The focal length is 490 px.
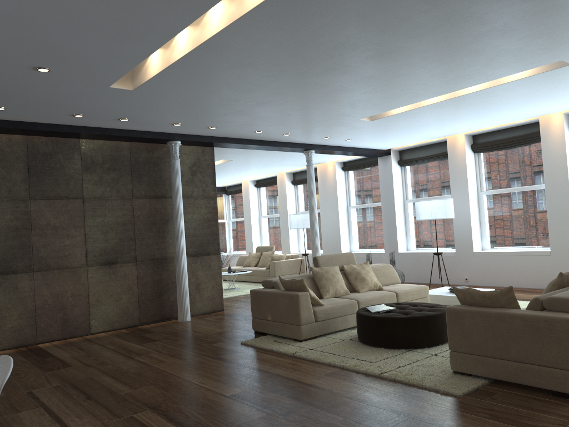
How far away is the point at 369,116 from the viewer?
756cm

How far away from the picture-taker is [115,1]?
11.2 ft

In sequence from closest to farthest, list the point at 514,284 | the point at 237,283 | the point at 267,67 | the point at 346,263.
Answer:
the point at 267,67
the point at 346,263
the point at 514,284
the point at 237,283

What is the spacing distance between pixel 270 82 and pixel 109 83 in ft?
5.62

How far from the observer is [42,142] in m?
7.00

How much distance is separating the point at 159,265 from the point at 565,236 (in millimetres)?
6811

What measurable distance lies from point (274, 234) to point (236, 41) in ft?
36.5

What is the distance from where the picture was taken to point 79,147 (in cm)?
731

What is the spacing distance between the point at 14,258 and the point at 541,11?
22.1ft

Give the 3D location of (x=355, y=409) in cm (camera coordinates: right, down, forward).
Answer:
(52, 143, 360)

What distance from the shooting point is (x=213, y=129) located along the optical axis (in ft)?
25.5

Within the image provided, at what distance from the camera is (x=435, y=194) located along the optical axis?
422 inches

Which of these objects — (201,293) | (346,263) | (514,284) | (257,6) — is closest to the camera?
(257,6)

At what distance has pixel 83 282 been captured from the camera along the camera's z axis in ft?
23.7

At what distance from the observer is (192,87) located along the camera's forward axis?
216 inches

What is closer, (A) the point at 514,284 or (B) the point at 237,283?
(A) the point at 514,284

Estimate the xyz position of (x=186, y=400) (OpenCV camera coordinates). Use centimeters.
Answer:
(-80, 153, 406)

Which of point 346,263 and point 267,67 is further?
point 346,263

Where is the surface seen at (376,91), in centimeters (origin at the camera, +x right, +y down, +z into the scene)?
(115, -153, 617)

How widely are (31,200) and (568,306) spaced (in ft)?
21.4

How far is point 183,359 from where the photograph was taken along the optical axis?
17.8 feet

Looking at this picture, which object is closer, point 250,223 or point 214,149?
point 214,149

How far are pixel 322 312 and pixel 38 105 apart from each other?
416 centimetres
